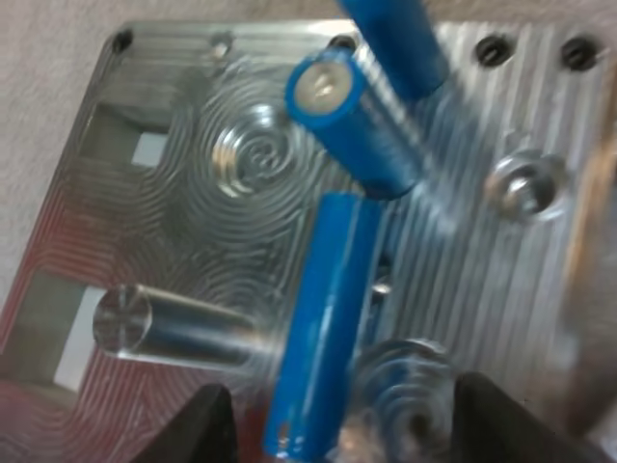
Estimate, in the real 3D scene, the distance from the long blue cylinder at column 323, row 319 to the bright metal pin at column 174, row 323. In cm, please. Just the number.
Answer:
3.4
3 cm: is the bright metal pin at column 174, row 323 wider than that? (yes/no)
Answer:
No
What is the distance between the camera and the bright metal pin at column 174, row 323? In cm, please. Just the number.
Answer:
13.6
